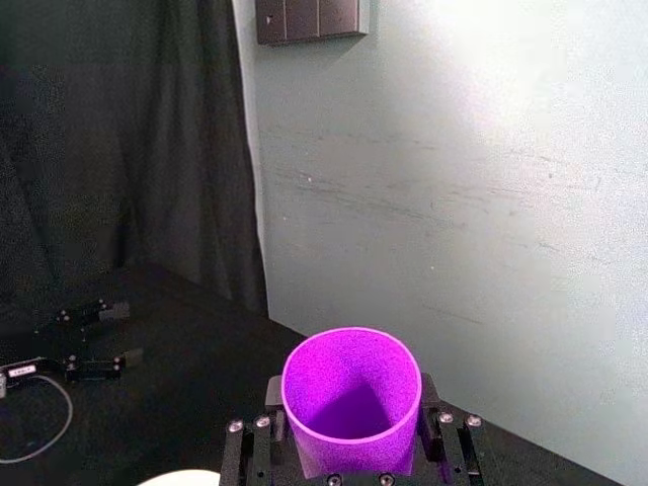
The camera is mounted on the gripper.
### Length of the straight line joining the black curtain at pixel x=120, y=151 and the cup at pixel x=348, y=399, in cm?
84.6 centimetres

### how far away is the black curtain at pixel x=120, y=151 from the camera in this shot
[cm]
84.1 centimetres

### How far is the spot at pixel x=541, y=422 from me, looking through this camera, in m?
0.738 metres

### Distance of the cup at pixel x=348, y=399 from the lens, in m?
0.169 metres

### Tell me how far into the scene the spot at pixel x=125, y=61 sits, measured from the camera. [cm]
80.2 centimetres

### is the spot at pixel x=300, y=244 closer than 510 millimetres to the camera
no

